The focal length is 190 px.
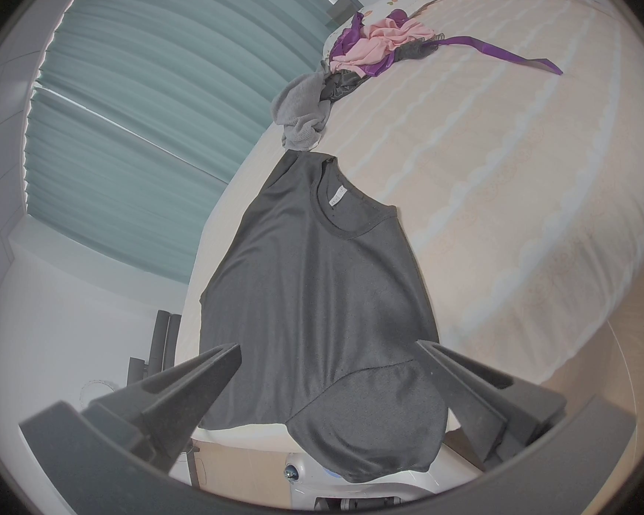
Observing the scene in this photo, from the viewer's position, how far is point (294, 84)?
0.373m

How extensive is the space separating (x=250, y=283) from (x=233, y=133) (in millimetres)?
1513

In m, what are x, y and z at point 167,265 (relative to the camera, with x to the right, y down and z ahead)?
(-1.971, 0.118, 2.048)

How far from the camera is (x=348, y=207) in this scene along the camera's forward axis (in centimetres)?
23.8

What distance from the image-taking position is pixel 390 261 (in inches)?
6.52

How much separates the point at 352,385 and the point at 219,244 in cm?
72.5

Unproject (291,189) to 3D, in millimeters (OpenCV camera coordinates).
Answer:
(-59, -132, 356)

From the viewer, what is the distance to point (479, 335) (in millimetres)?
102

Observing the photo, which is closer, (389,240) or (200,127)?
(389,240)

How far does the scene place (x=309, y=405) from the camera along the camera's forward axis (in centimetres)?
16.9

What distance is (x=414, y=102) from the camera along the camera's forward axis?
214 mm

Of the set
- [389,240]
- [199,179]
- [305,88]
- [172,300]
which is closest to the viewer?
[389,240]

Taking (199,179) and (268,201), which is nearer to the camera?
(268,201)

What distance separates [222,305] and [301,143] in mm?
421

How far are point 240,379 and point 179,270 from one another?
2555mm

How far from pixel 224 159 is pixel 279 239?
1.553 m

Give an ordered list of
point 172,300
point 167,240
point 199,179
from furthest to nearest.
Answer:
point 172,300, point 167,240, point 199,179

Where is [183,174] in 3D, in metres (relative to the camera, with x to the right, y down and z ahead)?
(-1.234, -0.726, 1.391)

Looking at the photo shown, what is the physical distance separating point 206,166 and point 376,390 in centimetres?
188.0

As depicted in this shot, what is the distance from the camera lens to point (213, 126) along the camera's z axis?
1196mm

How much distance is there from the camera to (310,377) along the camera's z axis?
180 millimetres

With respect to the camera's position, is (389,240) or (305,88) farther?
(305,88)

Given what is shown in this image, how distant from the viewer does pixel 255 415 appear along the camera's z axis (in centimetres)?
21.8
